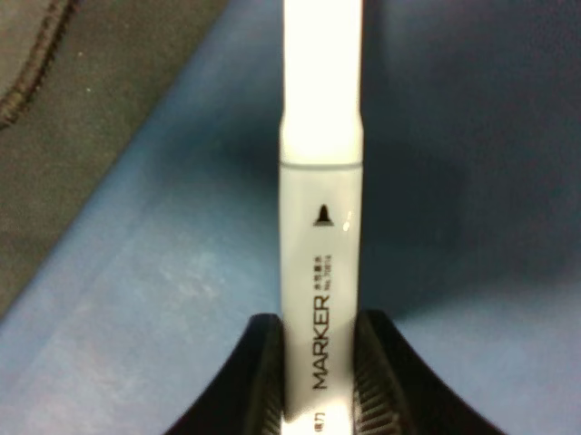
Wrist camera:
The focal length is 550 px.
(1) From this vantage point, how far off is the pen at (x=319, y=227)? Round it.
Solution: 10 centimeters
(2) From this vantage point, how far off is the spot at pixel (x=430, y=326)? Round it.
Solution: 14 centimeters
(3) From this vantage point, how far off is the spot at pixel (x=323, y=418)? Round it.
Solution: 11 centimeters
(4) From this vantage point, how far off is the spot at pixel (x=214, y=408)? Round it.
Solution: 8 centimeters
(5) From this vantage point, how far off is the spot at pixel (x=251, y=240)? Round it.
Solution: 13 centimeters
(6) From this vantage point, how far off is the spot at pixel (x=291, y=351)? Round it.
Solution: 11 centimeters
